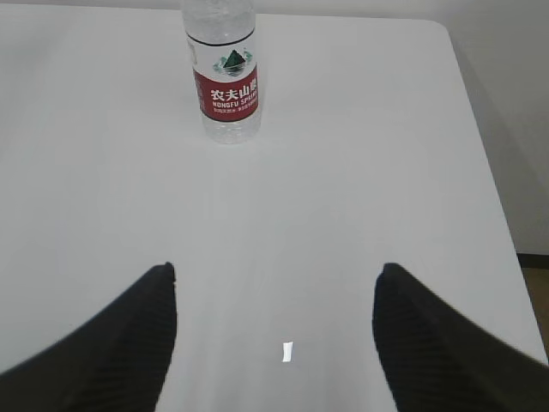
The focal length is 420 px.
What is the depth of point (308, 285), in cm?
35.8
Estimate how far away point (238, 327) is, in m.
0.336
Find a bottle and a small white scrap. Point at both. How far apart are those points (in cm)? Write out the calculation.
Bottle: at (225, 76), depth ≈ 39.1 cm
Small white scrap: at (289, 350), depth ≈ 32.5 cm
Gap across the image ≈ 23.6 cm
Depth gap = 39.1 - 32.5 = 6.6 cm
Total distance = sqrt(gap across the image^2 + depth gap^2) = sqrt(23.6^2 + 6.6^2) = 24.5 cm
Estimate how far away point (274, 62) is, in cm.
55.3
